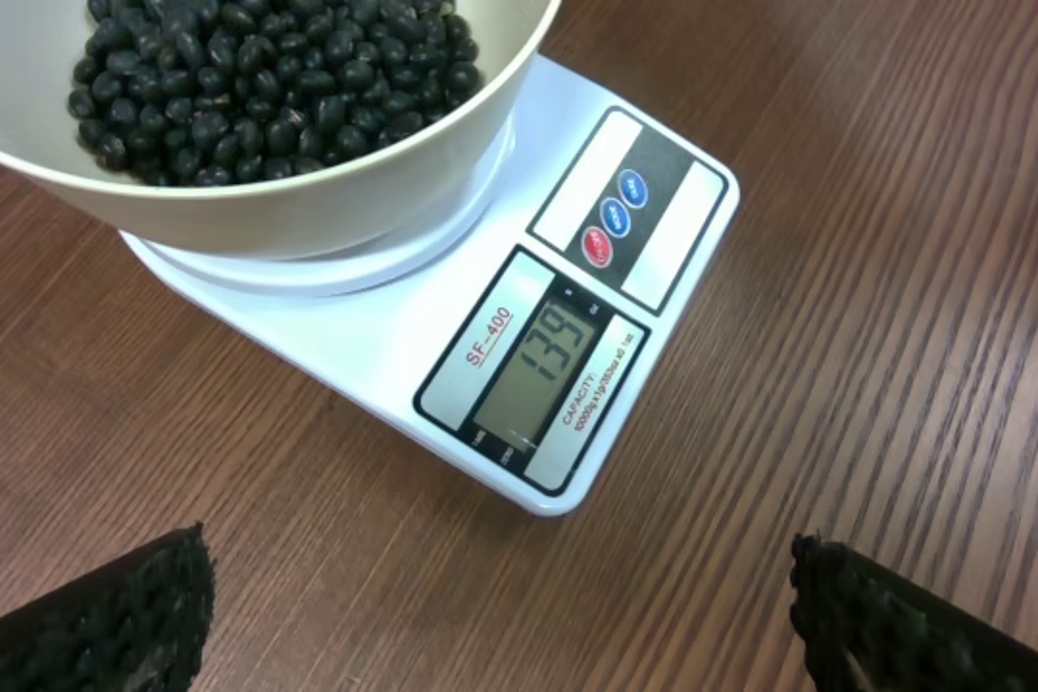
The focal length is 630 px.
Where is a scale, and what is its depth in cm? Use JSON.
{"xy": [487, 323], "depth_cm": 20.8}
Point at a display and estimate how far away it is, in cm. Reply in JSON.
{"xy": [518, 404], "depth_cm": 20.3}
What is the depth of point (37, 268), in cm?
22.3
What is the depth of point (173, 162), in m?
0.186
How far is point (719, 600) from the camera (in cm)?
20.8
